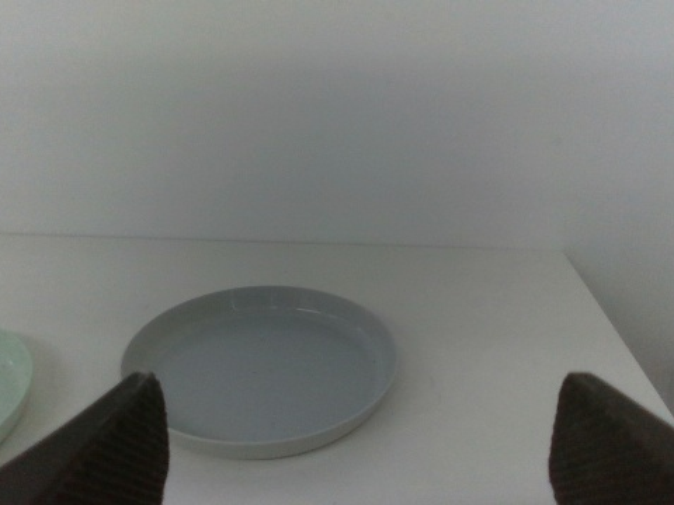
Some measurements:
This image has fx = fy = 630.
Compute the distance along the gripper's forward axis from the finger tips to the grey bowl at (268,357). (Unit: mm) Format: JSON
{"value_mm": 307}
In this wrist-cam shot, is the grey bowl right of the fingers? Format: JSON
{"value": false}
